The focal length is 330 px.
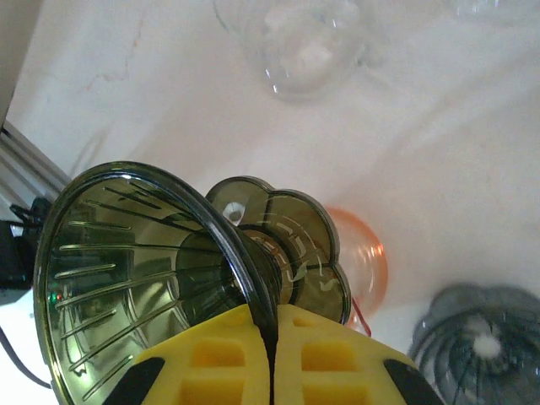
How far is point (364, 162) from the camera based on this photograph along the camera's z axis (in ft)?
0.910

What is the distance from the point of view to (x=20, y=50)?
1.673ft

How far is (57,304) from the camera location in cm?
12.6

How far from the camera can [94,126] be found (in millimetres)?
418

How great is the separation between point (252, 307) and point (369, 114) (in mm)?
239

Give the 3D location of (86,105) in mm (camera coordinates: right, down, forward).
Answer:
(-235, -125, 426)

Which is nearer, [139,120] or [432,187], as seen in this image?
[432,187]

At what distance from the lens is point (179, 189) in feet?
0.277

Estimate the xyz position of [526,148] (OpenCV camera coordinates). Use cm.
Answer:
(18.0, -3.8, 23.0)

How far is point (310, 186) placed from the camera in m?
0.297

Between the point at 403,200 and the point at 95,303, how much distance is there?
22.5cm

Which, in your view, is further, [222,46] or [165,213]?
[222,46]

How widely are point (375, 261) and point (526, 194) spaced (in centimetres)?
11.5

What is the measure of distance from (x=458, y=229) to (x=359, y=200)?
0.076 m

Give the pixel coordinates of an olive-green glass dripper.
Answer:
(143, 270)

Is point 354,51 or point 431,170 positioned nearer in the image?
point 431,170

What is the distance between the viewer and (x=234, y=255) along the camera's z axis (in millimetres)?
77

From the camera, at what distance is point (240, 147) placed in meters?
0.328
